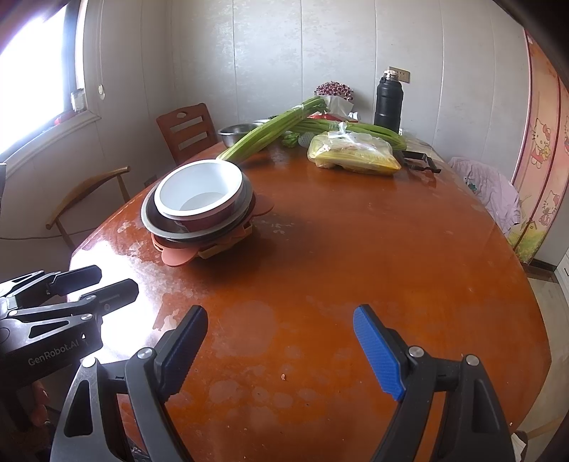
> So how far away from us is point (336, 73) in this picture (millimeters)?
It's roughly 855 millimeters from the lens.
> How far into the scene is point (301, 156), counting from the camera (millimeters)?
534 millimeters from the camera.
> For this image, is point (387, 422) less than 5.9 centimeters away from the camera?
no
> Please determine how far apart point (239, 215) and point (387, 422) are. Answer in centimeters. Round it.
Around 25 centimeters.
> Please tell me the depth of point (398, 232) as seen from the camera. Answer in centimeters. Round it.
Somewhere near 29 centimeters.
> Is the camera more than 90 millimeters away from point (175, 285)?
yes
